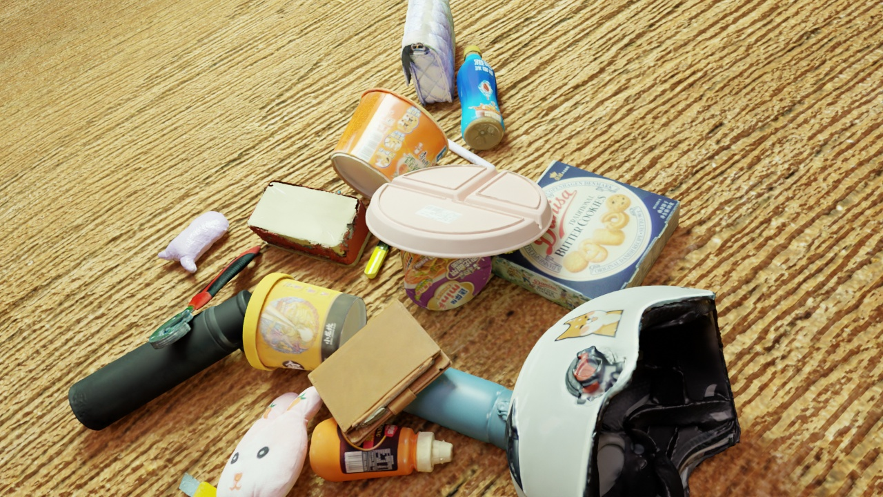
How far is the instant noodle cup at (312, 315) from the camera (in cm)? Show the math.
Edge pixels: (243, 321), (366, 321)
True span across the view ≈ 14.9 cm
Span in the image = 366 - 243 = 123 px
Focal length ≈ 630 px
Depth = focal length · true span / span in the image = 630 · 14.9 / 123 = 76.3 cm
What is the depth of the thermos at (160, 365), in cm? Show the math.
Edge pixels: (72, 410), (246, 308)
True span across the view ≈ 25.4 cm
Span in the image = √((246 - 72)² + (410 - 308)²) = 202 px
Depth = focal length · true span / span in the image = 630 · 25.4 / 202 = 79.2 cm
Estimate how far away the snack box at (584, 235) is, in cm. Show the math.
Edge pixels: (538, 180), (667, 242)
True span across the view ≈ 18.0 cm
Span in the image = √((667 - 538)² + (242 - 180)²) = 143 px
Depth = focal length · true span / span in the image = 630 · 18.0 / 143 = 79.3 cm
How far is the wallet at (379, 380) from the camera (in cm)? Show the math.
Edge pixels: (330, 413), (425, 331)
True span across the view ≈ 13.4 cm
Span in the image = √((425 - 330)² + (413 - 331)²) = 125 px
Depth = focal length · true span / span in the image = 630 · 13.4 / 125 = 67.5 cm
